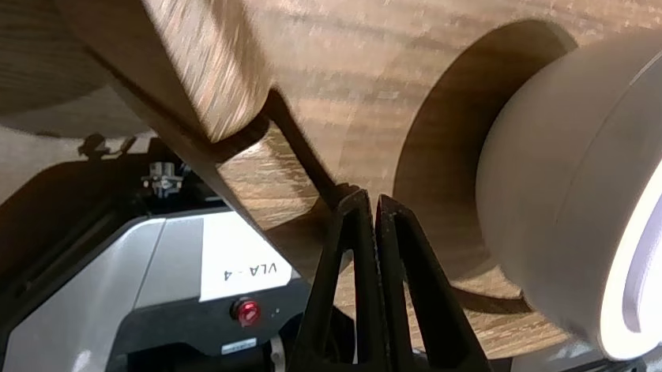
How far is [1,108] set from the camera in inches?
25.12

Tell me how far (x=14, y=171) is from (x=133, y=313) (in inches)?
12.04

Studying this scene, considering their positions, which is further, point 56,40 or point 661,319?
point 56,40

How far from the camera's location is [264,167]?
115 mm

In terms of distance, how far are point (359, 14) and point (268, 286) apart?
0.496 m

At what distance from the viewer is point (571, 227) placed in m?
0.106

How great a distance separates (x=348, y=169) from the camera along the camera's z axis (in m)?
0.124

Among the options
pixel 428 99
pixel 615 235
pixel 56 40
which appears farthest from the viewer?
pixel 56 40

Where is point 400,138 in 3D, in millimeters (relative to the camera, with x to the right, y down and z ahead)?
(17, -12, 129)

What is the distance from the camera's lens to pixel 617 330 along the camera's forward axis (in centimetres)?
11.2

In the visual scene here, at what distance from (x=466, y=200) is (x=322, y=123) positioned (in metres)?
0.057

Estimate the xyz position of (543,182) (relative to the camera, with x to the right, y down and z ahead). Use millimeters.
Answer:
(46, -1, 113)

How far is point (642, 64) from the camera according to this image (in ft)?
0.357

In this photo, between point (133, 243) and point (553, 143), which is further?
point (133, 243)

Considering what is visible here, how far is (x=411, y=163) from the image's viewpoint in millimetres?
134

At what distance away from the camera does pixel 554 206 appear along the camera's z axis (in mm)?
109

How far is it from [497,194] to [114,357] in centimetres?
53.3

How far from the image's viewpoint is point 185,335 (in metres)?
0.541

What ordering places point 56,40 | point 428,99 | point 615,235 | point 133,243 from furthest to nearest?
point 56,40
point 133,243
point 428,99
point 615,235

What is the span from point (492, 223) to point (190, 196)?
0.431 metres

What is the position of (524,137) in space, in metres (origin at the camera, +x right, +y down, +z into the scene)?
(0.045, -0.011, 0.122)

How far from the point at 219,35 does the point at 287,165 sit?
0.110 feet

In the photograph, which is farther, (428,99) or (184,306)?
(184,306)
